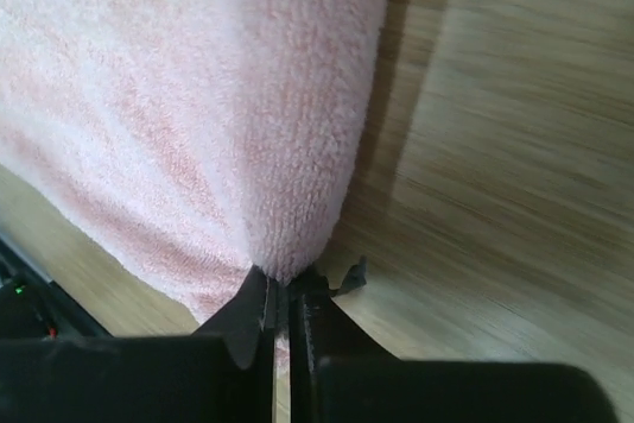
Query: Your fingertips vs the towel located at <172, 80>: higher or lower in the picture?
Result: lower
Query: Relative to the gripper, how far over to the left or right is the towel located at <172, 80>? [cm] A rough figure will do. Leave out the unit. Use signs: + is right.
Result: -3
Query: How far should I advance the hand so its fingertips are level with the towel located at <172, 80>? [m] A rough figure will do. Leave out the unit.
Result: 0.04
